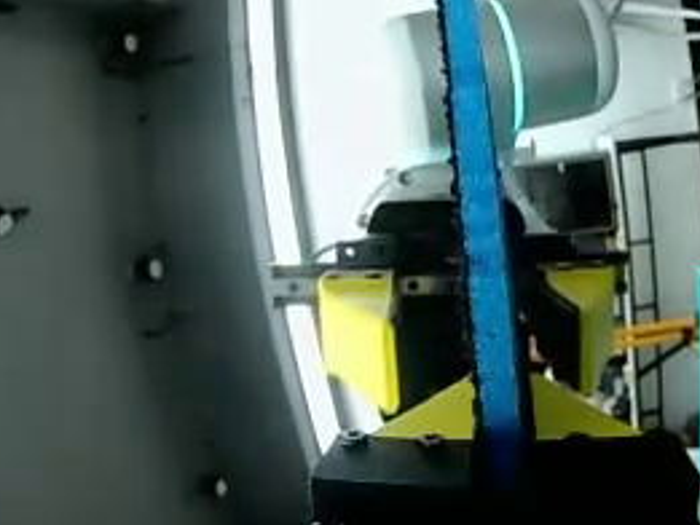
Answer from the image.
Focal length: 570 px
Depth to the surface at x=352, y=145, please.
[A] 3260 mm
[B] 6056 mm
A

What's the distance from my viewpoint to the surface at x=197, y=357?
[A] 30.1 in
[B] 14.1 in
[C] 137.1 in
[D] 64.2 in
C

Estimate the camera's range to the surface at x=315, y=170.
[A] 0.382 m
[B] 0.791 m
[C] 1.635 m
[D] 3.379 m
D

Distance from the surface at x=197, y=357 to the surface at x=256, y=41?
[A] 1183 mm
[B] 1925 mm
B

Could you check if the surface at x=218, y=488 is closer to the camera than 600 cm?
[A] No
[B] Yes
B

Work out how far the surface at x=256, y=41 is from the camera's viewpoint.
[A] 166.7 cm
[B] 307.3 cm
B

